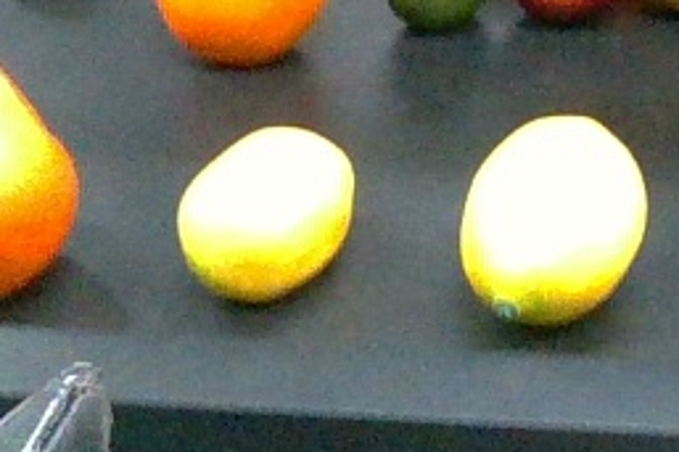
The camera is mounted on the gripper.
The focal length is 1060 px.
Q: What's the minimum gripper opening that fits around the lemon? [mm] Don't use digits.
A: Seventy millimetres
